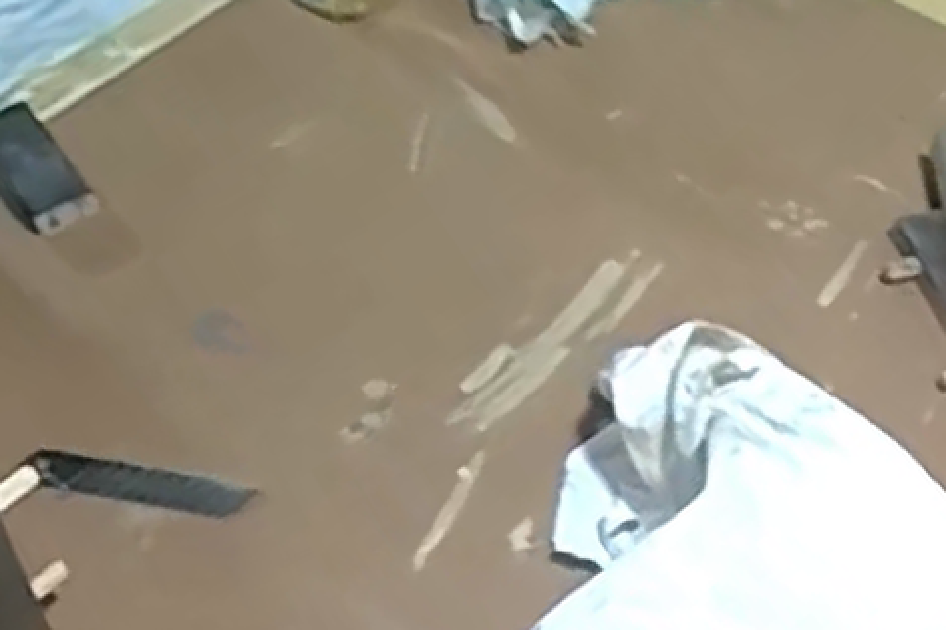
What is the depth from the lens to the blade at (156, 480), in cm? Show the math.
Edge pixels: (26, 463), (251, 502)
Real size across the view ≈ 9.4 cm
Apparent size = sqrt((251 - 26)^2 + (502 - 463)^2) = 228 px
Focal length ≈ 1380 px
Distance = focal length * real size / apparent size = 1380 * 9.4 / 228 = 56.9 cm
